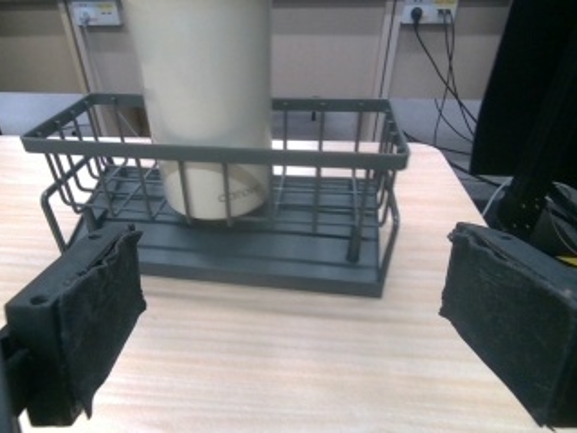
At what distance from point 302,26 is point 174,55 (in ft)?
4.616

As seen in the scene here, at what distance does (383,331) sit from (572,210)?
1.345 m

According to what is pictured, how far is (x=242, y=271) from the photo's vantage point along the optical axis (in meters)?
0.266

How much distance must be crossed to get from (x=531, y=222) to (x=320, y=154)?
140.2cm

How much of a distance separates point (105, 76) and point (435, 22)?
126.6cm

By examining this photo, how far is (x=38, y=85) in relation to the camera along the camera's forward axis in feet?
5.126

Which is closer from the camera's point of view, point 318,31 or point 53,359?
point 53,359

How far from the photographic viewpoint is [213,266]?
268mm

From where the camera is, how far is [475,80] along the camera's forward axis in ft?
5.018

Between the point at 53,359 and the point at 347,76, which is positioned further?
the point at 347,76

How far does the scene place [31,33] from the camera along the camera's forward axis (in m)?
1.437

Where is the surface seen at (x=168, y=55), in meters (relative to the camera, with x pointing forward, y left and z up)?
(0.197, 0.062, 0.083)

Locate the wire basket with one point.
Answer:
(235,251)

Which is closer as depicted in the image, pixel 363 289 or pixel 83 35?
pixel 363 289

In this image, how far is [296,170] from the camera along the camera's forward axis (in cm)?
41.0

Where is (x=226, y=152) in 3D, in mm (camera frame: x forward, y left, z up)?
(217, 35, 36)

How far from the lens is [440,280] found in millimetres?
283

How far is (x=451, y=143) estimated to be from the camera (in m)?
1.768
